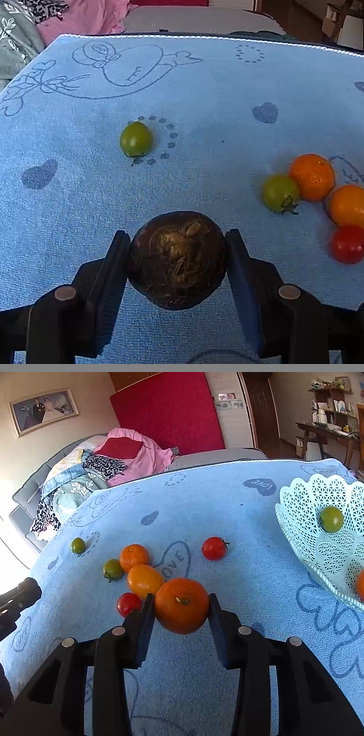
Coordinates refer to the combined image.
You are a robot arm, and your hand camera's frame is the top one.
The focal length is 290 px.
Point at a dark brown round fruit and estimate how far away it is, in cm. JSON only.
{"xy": [177, 259], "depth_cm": 10.1}
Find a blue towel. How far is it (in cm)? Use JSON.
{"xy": [87, 211], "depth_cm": 20.9}
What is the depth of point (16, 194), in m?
0.216
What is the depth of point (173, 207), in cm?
21.4
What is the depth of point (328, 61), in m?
0.427
